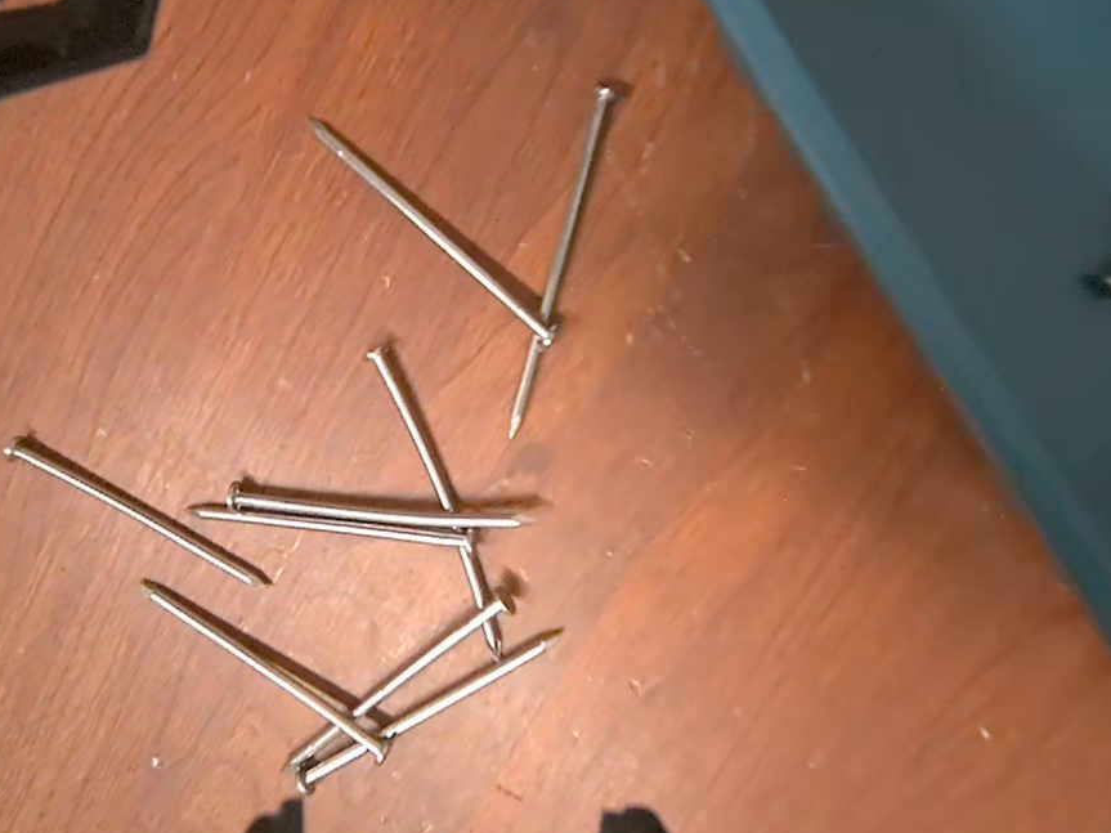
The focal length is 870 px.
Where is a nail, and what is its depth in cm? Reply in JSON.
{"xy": [25, 448], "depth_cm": 21.8}
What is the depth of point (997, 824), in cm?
18.6
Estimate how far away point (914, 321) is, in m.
0.12
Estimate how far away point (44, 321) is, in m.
0.22
